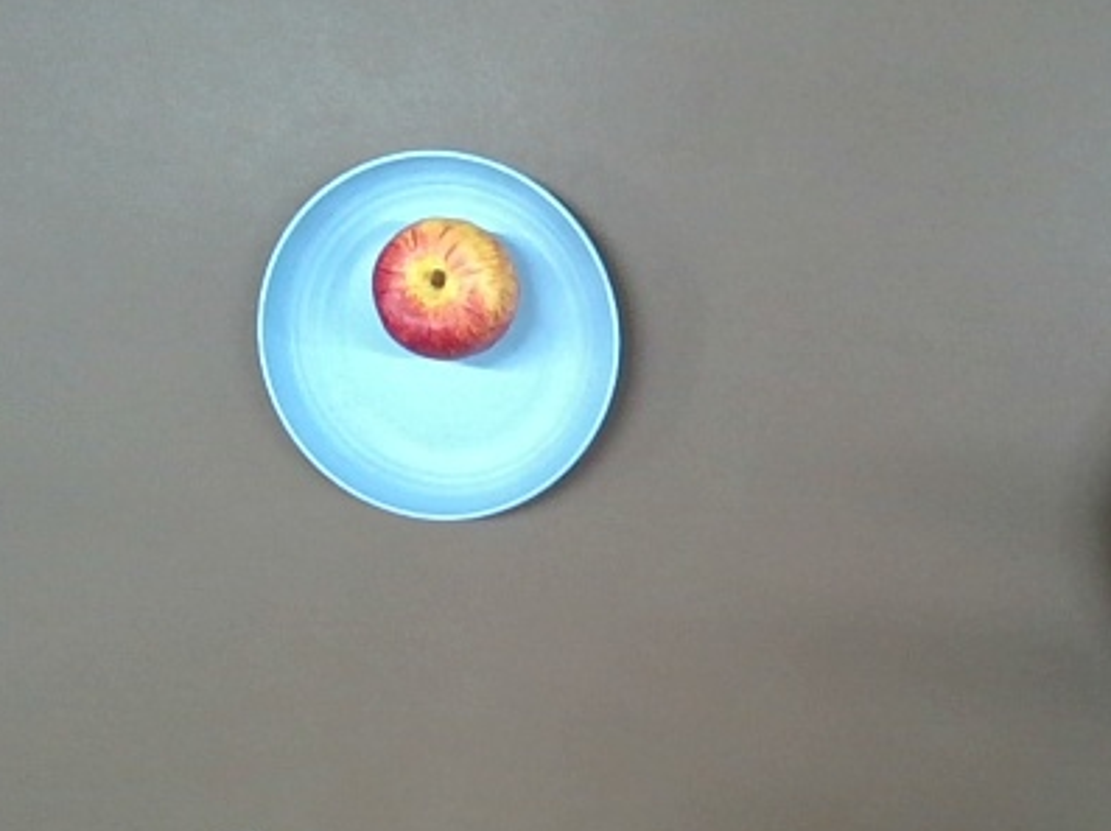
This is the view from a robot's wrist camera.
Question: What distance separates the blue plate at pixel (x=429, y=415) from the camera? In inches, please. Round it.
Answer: 24 inches

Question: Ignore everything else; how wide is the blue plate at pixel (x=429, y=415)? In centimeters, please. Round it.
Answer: 20 centimeters

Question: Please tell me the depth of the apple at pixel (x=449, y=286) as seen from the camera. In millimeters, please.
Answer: 539 millimeters

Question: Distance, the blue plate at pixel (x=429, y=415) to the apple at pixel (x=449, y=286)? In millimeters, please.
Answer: 92 millimeters

